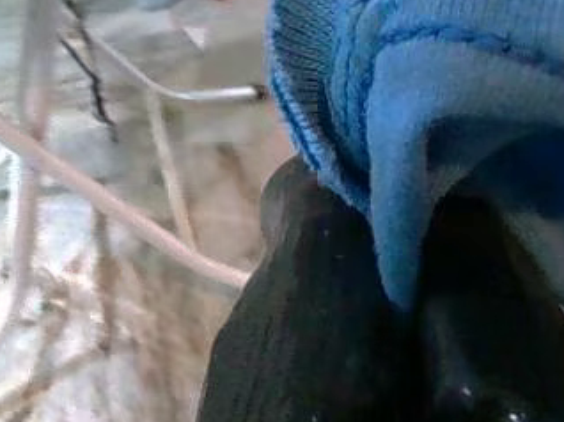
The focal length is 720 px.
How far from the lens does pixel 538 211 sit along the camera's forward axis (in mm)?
78

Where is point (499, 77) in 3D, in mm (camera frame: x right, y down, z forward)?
(18, -11, 60)

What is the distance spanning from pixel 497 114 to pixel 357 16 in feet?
0.053

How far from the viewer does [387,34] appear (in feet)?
0.212

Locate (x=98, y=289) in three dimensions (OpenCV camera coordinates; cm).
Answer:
(-27.1, 11.5, 110.2)

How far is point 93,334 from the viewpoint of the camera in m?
1.044

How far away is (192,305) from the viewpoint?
1050 millimetres

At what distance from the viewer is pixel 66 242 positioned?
1185 mm

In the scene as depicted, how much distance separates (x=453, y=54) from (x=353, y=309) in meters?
0.023

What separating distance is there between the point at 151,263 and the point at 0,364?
246 mm

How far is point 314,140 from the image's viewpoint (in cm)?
7.1

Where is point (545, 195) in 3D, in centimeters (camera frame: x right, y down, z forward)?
(2.8, -0.2, 7.6)

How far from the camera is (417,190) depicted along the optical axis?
0.063 meters

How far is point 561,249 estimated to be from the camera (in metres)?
0.080

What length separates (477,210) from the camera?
2.85 inches
